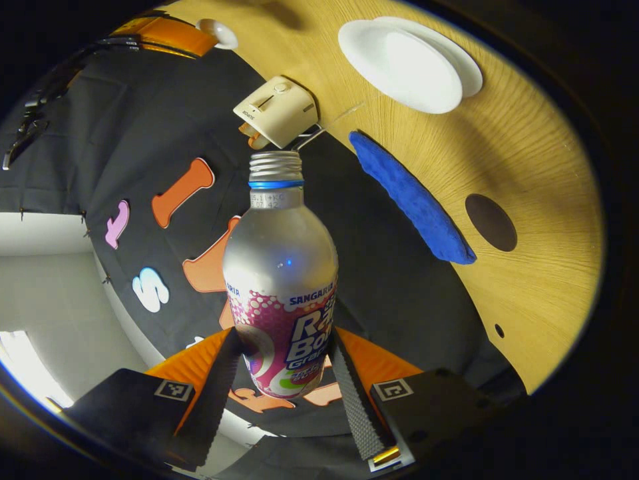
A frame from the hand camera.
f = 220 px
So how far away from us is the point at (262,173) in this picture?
8.8 centimetres
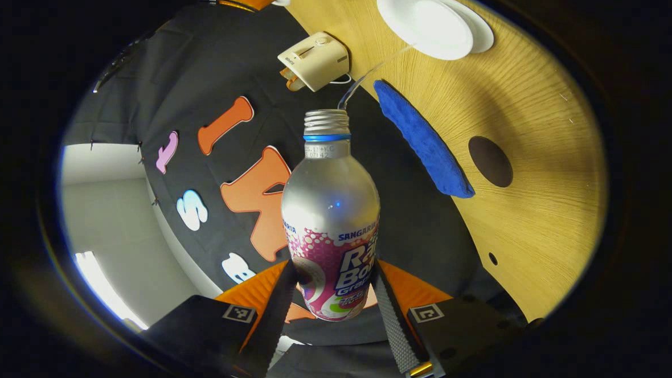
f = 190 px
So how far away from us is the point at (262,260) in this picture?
60.8 centimetres
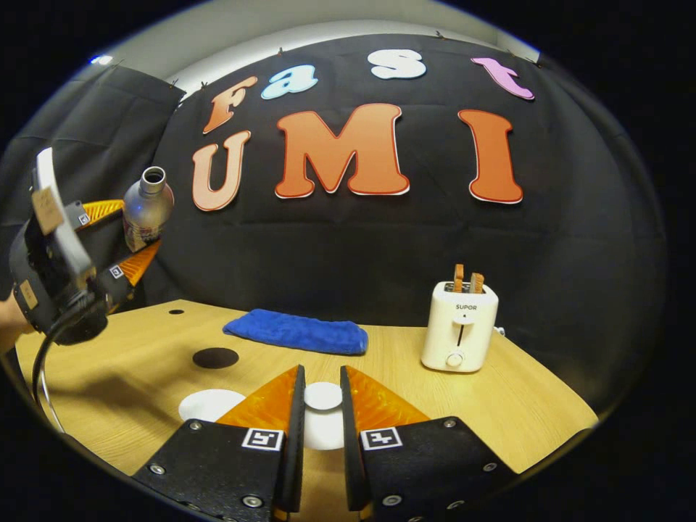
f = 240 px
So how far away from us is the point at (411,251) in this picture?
55.5 centimetres
